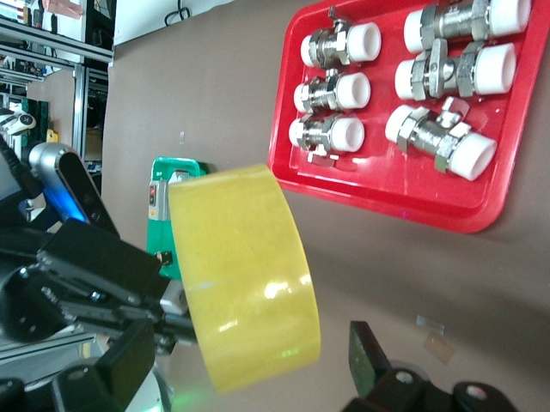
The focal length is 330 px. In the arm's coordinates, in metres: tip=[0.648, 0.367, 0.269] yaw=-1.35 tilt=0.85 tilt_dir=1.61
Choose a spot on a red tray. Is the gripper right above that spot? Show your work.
Red tray: pixel (381, 179)
Spot straight below the gripper: (460, 266)
Error right in the picture ~ -0.087 m
Error up in the picture ~ 0.098 m
Picture right, in the arm's axes = (cos(yaw), sin(yaw)) = (cos(-1.35), sin(-1.35)) = (0.219, -0.976)
Picture up, in the arm's axes = (-sin(yaw), cos(yaw)) = (0.976, 0.219)
Move = error right * picture right + error up * picture up = -0.087 * (0.219, -0.976) + 0.098 * (0.976, 0.219) = (0.077, 0.106) m
New position = tip + move = (0.648, 0.367) + (0.077, 0.106) = (0.725, 0.473) m
Length of the move = sqrt(0.077**2 + 0.106**2) = 0.131 m
Lined up (within 0.02 m)? 0.131 >= 0.02, so no
